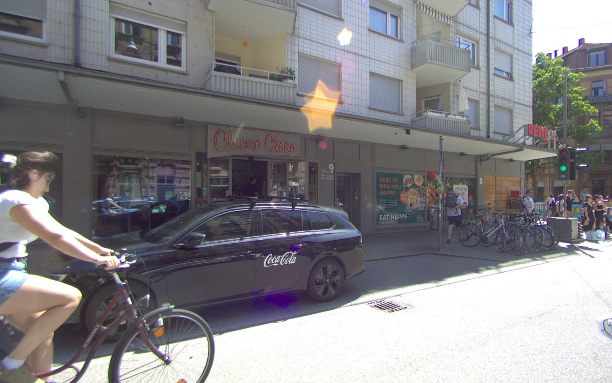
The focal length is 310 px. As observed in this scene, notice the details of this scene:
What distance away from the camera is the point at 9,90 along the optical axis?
653cm

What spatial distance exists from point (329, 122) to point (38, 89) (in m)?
6.97

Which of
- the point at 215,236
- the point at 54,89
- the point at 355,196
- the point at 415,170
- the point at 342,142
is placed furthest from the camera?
the point at 415,170

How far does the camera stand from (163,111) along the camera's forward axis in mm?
8068

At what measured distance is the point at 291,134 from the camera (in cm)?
1024

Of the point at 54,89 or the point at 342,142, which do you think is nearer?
the point at 54,89

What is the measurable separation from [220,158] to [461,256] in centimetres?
744

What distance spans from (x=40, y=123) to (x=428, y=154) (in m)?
13.1

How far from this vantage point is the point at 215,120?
8.99 m

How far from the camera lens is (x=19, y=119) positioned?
692 centimetres

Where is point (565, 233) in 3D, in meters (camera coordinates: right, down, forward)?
(9.43, 1.41, 11.52)

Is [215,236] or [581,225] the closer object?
[215,236]

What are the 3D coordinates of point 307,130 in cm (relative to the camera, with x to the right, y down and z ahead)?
(-3, -200, 1031)

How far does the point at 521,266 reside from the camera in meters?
7.07

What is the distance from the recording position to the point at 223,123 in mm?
9137

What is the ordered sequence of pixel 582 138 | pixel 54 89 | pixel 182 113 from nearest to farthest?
pixel 54 89 < pixel 182 113 < pixel 582 138

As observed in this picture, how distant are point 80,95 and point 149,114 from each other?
1489 millimetres

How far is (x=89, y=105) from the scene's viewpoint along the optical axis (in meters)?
7.13

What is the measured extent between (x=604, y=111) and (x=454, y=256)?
44904 millimetres

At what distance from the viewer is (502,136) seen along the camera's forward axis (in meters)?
15.9

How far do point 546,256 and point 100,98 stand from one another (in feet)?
37.9

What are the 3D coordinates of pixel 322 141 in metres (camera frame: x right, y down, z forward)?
(0.50, -1.75, 10.86)
